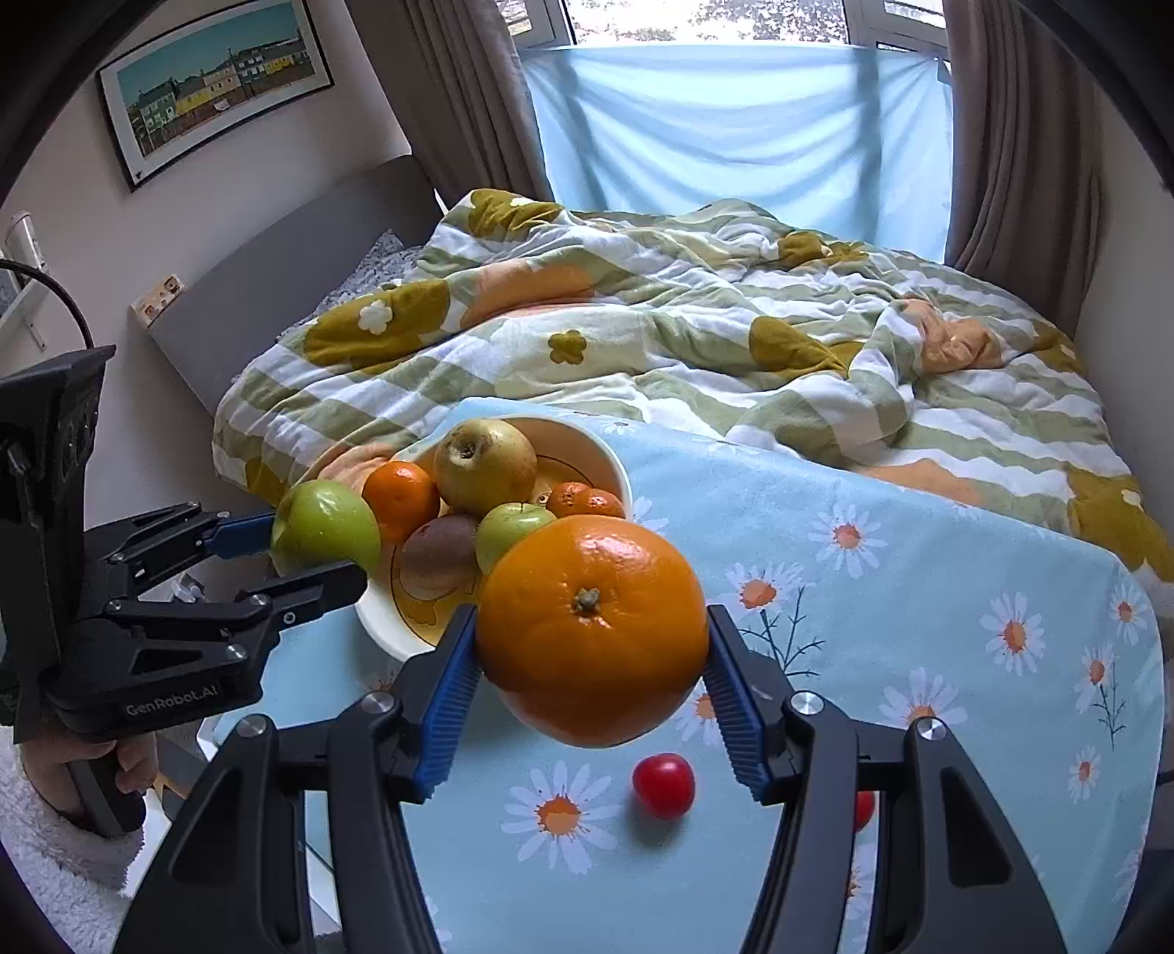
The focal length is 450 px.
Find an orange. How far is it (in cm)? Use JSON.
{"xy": [593, 630], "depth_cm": 8.8}
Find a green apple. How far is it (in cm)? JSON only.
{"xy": [323, 521], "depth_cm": 15.5}
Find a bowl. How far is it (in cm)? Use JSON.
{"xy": [405, 627], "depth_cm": 27.2}
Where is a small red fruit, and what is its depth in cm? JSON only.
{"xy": [662, 780], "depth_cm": 18.0}
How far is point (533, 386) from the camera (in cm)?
71.6
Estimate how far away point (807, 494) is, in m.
0.285
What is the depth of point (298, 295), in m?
0.986
